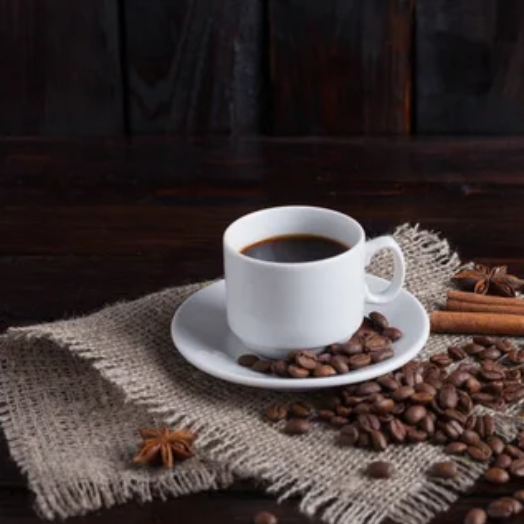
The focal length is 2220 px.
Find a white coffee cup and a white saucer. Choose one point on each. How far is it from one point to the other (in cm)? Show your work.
White coffee cup: pixel (301, 285), depth ≈ 104.7 cm
White saucer: pixel (225, 347), depth ≈ 107.4 cm
Difference across the image ≈ 4.8 cm
Depth difference = 107.4 - 104.7 = 2.7 cm
Straight-line distance = √(difference across the image² + depth difference²) = √(4.8² + 2.7²) = 5.5 cm
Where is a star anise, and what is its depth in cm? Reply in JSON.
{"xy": [488, 281], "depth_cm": 117.1}
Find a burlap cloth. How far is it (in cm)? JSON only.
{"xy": [151, 384], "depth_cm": 104.6}
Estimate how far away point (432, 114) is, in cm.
149.7
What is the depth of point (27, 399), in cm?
104.5
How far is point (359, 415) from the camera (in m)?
1.022
